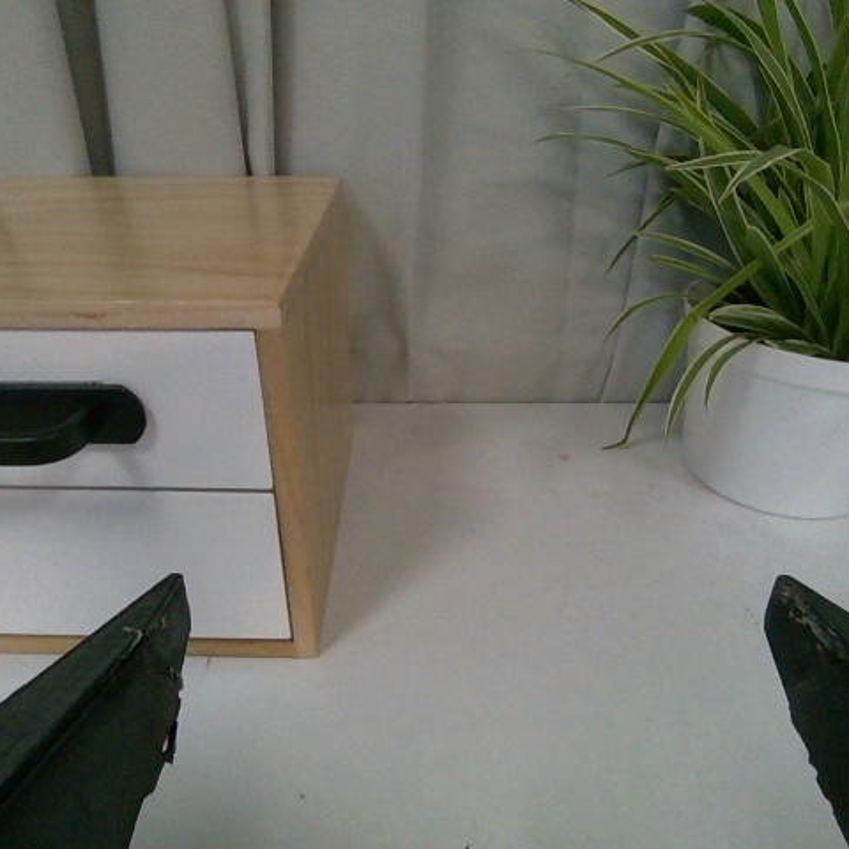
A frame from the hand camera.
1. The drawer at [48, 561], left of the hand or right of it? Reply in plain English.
It's left for the drawer at [48, 561].
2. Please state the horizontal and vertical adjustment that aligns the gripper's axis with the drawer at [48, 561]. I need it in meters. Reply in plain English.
Shift 0.19 m to the left and 0.17 m down.
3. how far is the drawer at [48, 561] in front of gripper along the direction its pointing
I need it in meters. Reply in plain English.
About 0.20 m along the axis.
